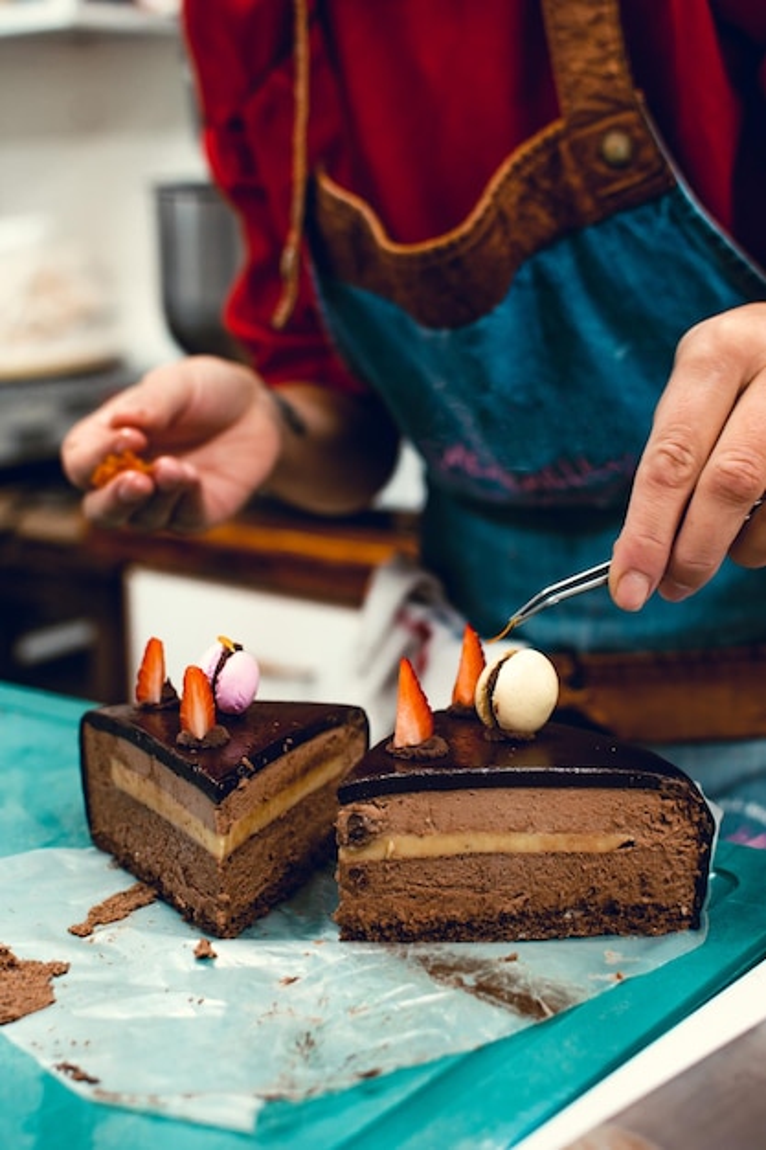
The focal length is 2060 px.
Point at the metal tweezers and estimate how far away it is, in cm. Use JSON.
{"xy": [557, 596], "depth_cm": 72.8}
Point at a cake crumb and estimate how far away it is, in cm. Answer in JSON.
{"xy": [114, 908], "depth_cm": 72.7}
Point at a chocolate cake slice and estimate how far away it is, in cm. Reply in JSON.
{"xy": [520, 838], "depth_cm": 71.7}
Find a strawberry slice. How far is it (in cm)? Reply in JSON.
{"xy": [412, 710], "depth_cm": 71.6}
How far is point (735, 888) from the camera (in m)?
0.72
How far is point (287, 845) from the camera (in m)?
0.75
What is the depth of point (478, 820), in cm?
71.5
